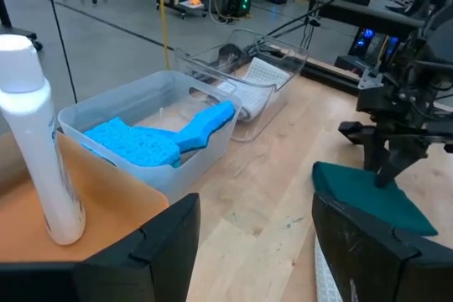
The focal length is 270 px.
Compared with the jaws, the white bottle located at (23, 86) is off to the left.
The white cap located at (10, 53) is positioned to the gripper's left.
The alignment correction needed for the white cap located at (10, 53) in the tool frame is 13.8cm left and 5.7cm up.
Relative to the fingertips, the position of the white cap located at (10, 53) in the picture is higher.
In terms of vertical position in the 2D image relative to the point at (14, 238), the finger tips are further up.
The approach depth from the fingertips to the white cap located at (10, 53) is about 7.1cm.
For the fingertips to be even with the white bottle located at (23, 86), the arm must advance 7.7cm.
